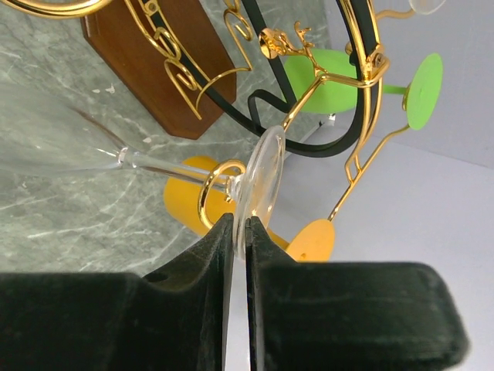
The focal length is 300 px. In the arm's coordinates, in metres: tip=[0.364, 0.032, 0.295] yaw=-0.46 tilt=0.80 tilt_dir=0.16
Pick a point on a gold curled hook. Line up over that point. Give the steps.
Gold curled hook: at (221, 169)
Spot straight below the gripper: (89, 113)
Gap right in the image ≈ -0.001 m
Gap up in the image ≈ 0.021 m, ignoring height (the point only appears below the landing spot because of the viewpoint)
Image right, in the arm's axes = (cos(yaw), sin(yaw)) = (cos(-0.46), sin(-0.46)) = (0.896, -0.444)
Image up, in the arm's axes = (-sin(yaw), cos(yaw)) = (0.444, 0.896)
Move = gap right × image right + gap up × image up = -0.001 × (0.896, -0.444) + 0.021 × (0.444, 0.896) = (0.008, 0.019) m
Goal = tip + move = (0.364, 0.032) + (0.008, 0.019) = (0.372, 0.051) m
Length of the move = √(0.008² + 0.019²) = 0.021 m
Already lined up (within 0.02 m)? 0.021 ≥ 0.02, so no
